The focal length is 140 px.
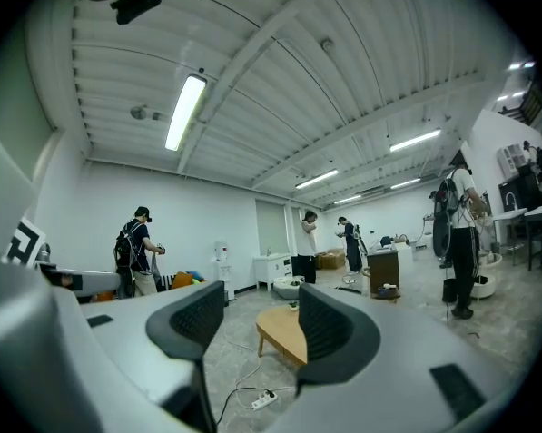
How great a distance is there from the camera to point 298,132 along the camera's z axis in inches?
83.05

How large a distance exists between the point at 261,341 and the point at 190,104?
7.993ft

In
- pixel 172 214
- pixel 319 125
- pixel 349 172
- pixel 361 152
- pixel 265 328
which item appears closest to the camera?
pixel 265 328

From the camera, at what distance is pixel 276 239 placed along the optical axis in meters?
4.392

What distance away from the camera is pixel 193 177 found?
2.810 m

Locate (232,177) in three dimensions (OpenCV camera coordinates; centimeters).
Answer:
(-96.7, -100.0, 332.1)

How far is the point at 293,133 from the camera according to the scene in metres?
2.163

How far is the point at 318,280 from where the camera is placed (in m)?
3.468

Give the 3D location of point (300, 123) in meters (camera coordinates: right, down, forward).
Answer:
(0.484, -1.496, 1.925)

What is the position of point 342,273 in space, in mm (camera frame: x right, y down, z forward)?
(2154, 1700, 3688)

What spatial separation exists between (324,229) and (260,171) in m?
4.288

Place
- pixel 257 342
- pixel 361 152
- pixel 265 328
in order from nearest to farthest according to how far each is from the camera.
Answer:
pixel 265 328 → pixel 257 342 → pixel 361 152

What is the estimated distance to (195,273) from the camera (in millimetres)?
2145

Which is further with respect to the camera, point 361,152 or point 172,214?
point 361,152

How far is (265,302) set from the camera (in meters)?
2.357

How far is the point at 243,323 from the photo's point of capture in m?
1.628

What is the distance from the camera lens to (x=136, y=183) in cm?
192.5

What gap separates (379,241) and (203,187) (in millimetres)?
6469

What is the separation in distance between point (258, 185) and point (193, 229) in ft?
6.372

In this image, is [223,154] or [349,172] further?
[349,172]

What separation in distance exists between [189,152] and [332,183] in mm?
3949

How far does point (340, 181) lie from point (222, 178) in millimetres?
3423
